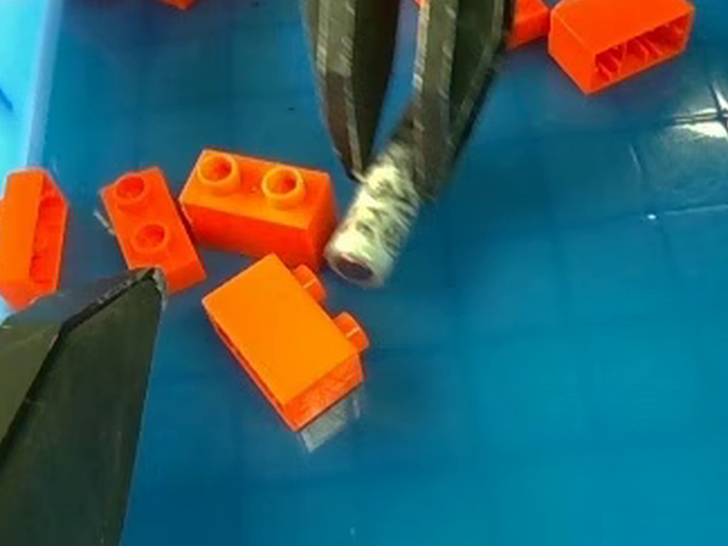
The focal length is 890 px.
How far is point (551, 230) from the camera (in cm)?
20.8
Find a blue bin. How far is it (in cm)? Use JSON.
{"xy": [556, 538], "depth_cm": 17.2}
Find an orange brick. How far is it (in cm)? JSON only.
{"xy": [147, 223], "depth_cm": 20.2}
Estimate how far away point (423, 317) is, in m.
0.199
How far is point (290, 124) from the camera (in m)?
0.230
